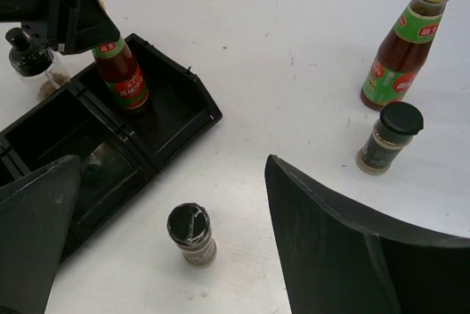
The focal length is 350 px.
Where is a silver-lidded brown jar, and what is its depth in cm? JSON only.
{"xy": [192, 234], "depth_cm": 32.3}
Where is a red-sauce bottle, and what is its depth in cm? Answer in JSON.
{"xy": [120, 74], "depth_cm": 45.7}
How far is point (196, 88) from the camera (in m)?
0.47
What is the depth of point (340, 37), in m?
0.56
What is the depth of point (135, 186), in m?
0.44
